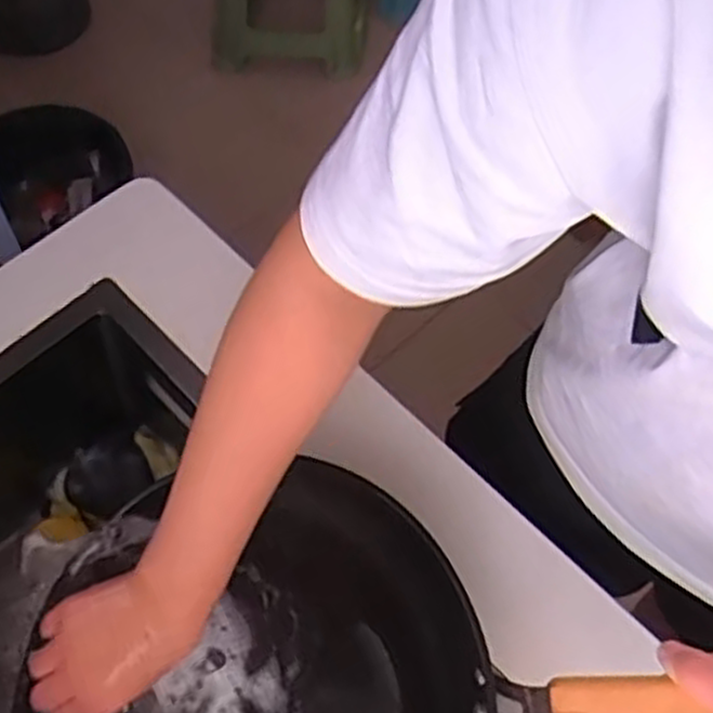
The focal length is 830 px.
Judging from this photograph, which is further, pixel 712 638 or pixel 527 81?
pixel 712 638

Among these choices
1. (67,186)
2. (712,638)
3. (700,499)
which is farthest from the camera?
(67,186)

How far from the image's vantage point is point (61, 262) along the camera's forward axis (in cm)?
69.1

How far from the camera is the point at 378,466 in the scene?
2.146ft

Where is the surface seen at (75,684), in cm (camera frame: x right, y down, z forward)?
(-18.1, 21.1, 52.4)

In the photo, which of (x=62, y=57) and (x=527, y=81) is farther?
(x=62, y=57)

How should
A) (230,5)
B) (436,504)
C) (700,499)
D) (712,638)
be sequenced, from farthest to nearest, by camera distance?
1. (230,5)
2. (712,638)
3. (436,504)
4. (700,499)

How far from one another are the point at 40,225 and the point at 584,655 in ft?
3.96

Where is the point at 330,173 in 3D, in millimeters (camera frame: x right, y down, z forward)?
(-13, -86, 392)

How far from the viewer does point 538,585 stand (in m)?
0.62

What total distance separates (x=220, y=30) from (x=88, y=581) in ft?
4.49

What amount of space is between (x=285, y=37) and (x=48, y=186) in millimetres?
611

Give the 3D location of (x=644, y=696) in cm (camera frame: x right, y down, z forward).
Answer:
(14.1, 16.7, 41.9)

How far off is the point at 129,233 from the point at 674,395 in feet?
1.54

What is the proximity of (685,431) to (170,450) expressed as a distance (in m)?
0.51

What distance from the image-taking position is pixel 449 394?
0.83 m

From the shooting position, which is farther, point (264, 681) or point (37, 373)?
point (37, 373)

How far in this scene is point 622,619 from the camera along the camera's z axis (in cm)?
59.1

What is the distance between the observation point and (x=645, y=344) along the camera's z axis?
458 millimetres

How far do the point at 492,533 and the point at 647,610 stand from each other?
26.0 cm

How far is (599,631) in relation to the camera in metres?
0.60

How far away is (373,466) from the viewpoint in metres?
0.66

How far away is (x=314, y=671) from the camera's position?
58.3cm
